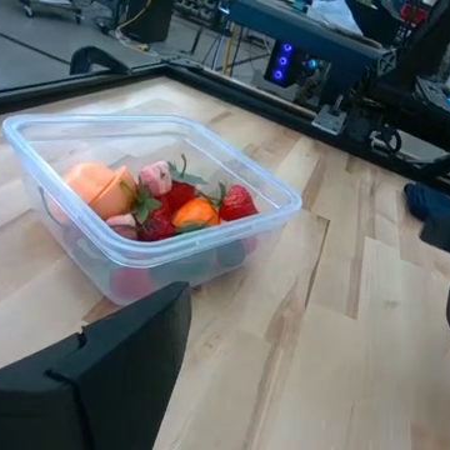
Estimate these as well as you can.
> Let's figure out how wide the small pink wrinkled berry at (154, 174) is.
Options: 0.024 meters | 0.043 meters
0.024 meters
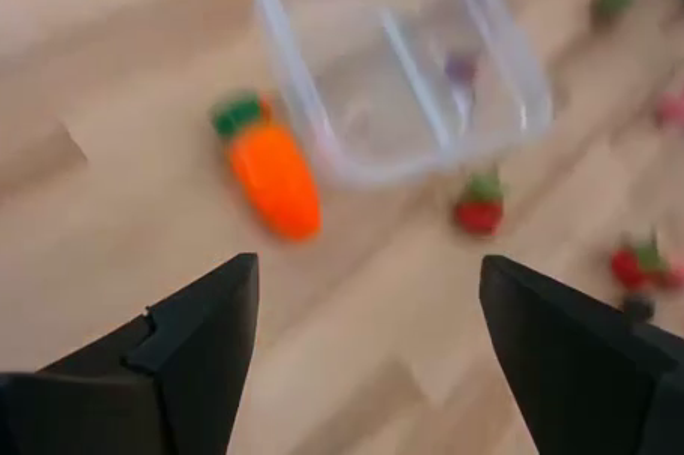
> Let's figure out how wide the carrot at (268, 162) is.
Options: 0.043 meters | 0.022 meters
0.043 meters
